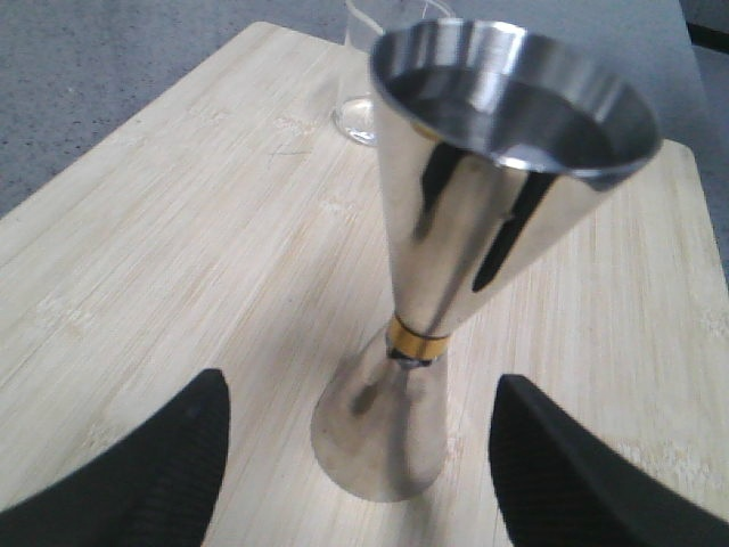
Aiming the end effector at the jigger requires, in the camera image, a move up.
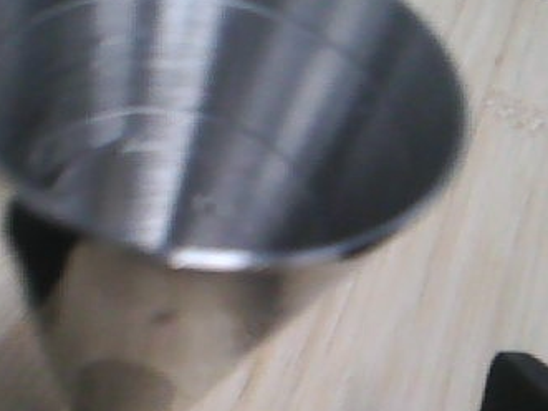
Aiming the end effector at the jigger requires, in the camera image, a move up.
